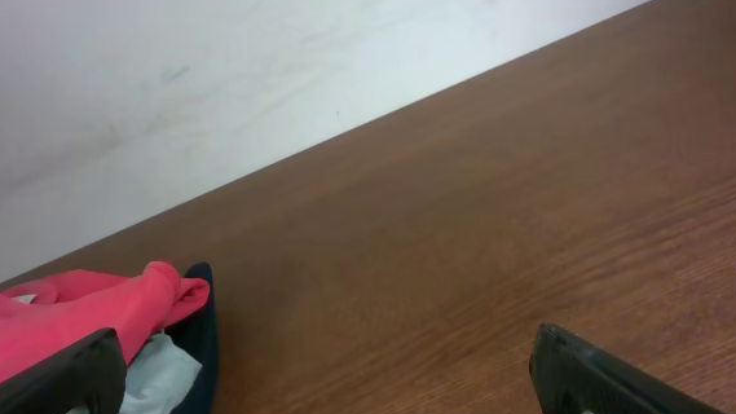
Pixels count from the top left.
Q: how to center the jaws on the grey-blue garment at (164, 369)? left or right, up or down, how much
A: Left 9.3 cm / down 11.9 cm.
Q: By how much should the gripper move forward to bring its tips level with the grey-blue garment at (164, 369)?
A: Roughly 10.0 cm.
